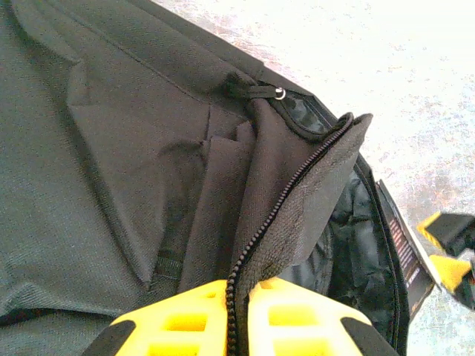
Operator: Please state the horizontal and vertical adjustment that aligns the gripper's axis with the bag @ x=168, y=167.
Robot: left by 60 millimetres / down by 30 millimetres
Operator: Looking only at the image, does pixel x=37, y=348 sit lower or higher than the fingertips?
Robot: lower
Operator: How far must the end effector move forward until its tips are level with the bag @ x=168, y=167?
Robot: roughly 163 millimetres
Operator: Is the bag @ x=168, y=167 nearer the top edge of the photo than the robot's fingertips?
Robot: yes
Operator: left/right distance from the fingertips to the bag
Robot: left by 60 millimetres
